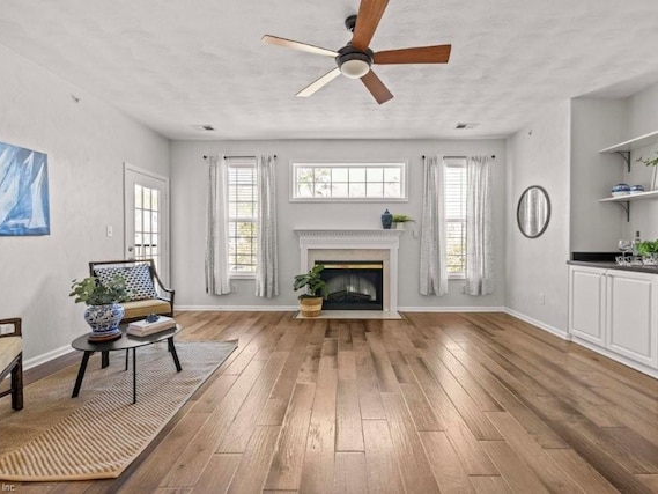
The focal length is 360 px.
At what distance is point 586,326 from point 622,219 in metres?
1.34

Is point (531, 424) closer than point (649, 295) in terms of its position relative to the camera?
Yes

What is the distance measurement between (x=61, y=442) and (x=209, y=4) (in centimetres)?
283

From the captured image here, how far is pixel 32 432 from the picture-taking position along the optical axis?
2153mm

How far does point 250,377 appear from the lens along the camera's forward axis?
2936 mm

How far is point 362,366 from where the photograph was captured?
316 cm

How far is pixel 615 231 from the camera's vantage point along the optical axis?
3928mm

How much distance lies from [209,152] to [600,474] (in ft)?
19.1

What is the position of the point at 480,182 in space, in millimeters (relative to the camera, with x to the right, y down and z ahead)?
(2360, -1007, 5448)

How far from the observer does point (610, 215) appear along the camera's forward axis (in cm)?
393

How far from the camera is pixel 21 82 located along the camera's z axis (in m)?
3.18

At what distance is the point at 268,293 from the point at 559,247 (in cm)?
403

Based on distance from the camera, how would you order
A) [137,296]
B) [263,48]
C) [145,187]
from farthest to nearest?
[145,187], [137,296], [263,48]

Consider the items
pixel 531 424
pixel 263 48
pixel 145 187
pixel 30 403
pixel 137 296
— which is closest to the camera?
pixel 531 424

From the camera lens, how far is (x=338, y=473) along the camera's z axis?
1710 mm

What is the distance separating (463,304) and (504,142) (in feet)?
8.65

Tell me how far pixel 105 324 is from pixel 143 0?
7.32 feet

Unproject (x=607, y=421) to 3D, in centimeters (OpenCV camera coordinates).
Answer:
(173, 108, 214)

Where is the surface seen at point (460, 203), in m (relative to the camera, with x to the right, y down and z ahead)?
(2.11, -0.70, 5.60)

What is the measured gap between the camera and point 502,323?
4756 mm

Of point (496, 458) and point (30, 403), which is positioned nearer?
point (496, 458)

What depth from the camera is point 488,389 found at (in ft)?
8.65

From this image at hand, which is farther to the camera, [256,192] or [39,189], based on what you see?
[256,192]
